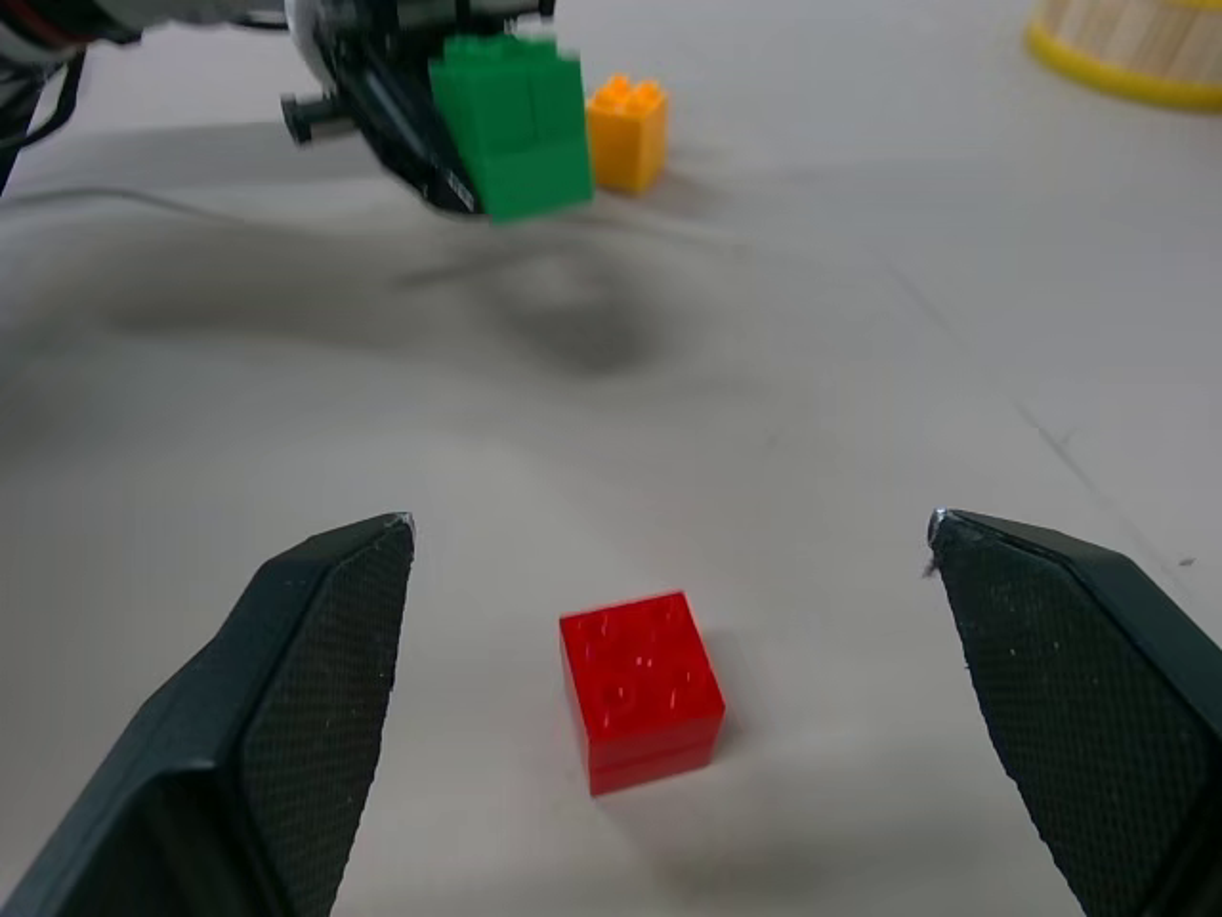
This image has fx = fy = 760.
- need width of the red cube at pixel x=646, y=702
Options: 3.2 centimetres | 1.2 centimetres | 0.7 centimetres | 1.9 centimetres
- 3.2 centimetres
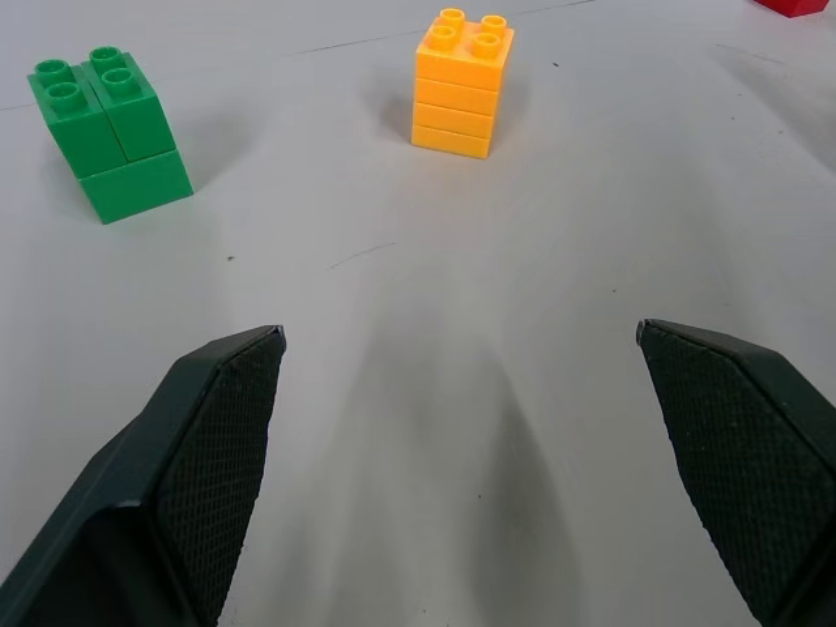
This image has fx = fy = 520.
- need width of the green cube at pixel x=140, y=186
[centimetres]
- 1.9 centimetres.
